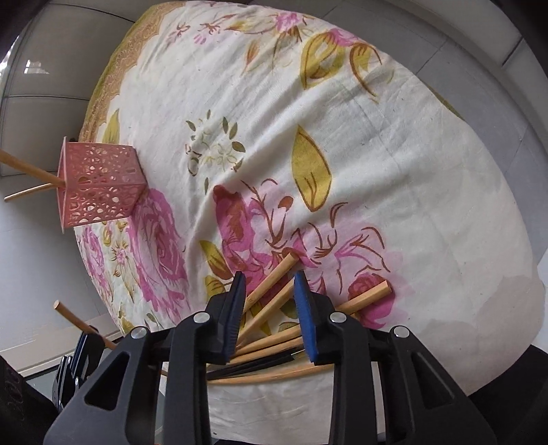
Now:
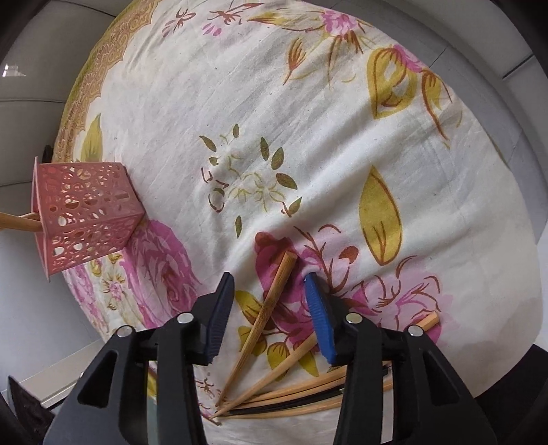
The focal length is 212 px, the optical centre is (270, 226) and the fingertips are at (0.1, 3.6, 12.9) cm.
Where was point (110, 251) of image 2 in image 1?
[117, 216]
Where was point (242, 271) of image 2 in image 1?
[206, 222]
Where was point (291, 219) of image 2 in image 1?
[237, 174]
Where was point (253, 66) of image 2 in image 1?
[223, 66]
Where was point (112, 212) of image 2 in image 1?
[120, 180]
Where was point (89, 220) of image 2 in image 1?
[101, 183]
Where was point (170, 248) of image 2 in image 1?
[161, 210]
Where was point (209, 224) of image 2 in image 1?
[187, 185]
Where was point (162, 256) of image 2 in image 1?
[156, 218]
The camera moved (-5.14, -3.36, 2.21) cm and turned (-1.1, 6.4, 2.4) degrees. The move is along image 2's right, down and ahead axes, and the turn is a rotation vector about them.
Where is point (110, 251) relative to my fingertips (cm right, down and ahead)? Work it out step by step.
Same point in image 1: (117, 216)
Lens distortion: too large to triangulate
Estimated depth ≈ 17.2 cm
Right of the camera ≈ -16.6 cm
Down from the camera ≈ 2.6 cm
Offset = (right, down, depth) − fingertips = (-16.6, 2.6, 17.2) − (0.1, 3.6, 12.9) = (-16.7, -1.0, 4.3) cm
Between the fingers? no
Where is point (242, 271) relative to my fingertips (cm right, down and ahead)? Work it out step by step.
Same point in image 1: (206, 222)
Lens distortion: small
With the camera's turn undone = (206, 222) rotated by (1.1, -6.4, -2.4) degrees = (179, 221)
Parallax in x = 179 − 242 = -63 px
Pixels from centre = 179 − 270 = -91 px
Depth = (focal length × move right − pixels from centre × move ahead) / parallax = (212 × (-5.14) − (-91) × 2.21) / (-63) = (-1089.68 − (-201.11)) / (-63) = -888.57 / (-63) = 14.1 cm
Right of the camera = (x − centre x) × depth / focal length = (242 − 270) × 14.1 / 212 = -1.9 cm
Down from the camera = (y − centre y) × depth / focal length = (271 − 226) × 14.1 / 212 = 3.0 cm
Offset = (right, down, depth) − fingertips = (-1.9, 3.0, 14.1) − (0.1, 3.6, 12.9) = (-2.0, -0.6, 1.2) cm
Between the fingers? maybe
